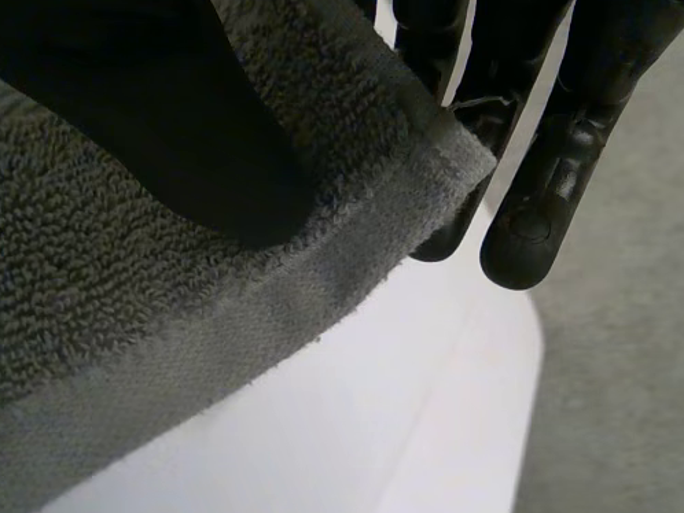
Is the point at (437, 325) or the point at (567, 350) the nearer one?
Answer:
point at (437, 325)
What's the depth to the point at (632, 254) in mm?
Answer:
571
Of the point at (484, 461) and the point at (567, 405), which lies nearer to the camera?
Answer:
point at (484, 461)
Which of these is closer to the viewer: the point at (595, 306) or the point at (552, 456)?
Answer:
point at (595, 306)
Distance of the point at (567, 350) relative to the point at (552, 456) in mm?
Answer:
168
